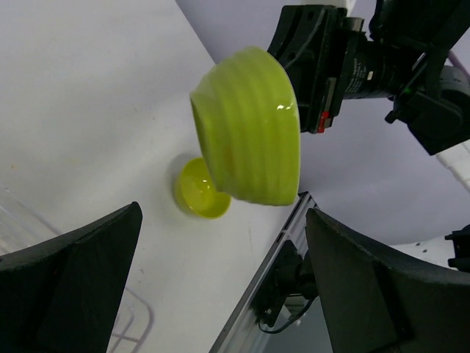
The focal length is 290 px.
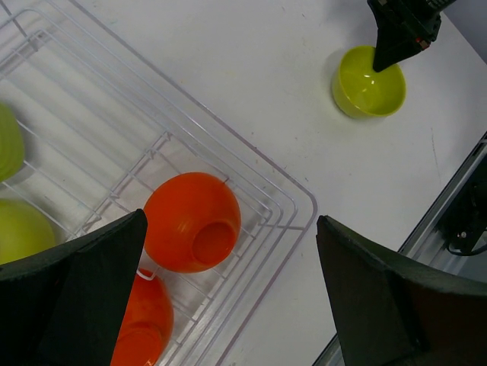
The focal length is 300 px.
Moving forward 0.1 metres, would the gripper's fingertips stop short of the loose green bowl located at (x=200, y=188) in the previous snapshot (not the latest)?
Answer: yep
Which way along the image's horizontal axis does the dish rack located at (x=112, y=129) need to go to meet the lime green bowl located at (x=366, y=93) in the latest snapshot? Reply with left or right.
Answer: right
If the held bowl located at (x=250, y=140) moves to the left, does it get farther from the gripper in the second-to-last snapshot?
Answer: nope
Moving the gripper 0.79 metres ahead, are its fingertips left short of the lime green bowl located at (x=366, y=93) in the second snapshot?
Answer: nope
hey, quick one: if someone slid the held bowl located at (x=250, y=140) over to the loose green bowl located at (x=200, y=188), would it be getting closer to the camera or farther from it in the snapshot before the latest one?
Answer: farther
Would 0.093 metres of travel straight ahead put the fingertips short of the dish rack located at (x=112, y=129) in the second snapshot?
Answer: yep
